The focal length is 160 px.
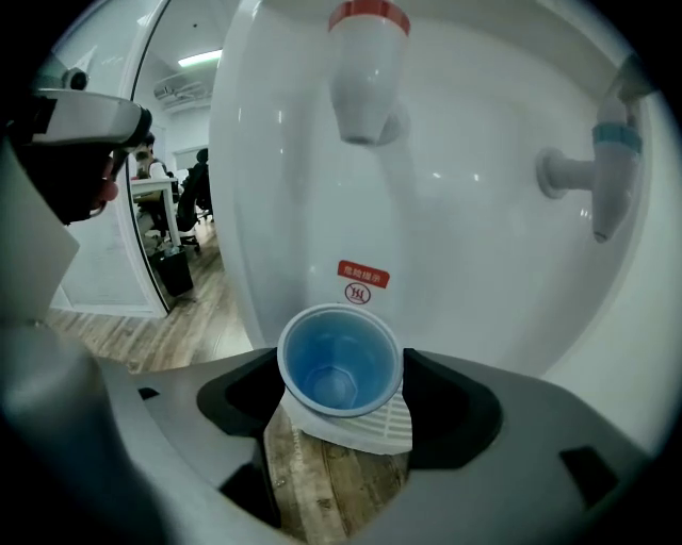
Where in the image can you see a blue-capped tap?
(607,170)

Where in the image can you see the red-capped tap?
(366, 76)

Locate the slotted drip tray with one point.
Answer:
(378, 427)

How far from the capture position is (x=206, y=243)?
1.57 metres

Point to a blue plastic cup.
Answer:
(339, 362)

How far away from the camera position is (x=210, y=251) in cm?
138.4

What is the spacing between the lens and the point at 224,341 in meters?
0.61

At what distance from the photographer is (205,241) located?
163.0 centimetres

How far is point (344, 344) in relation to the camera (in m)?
0.11

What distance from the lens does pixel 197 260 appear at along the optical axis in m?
1.20
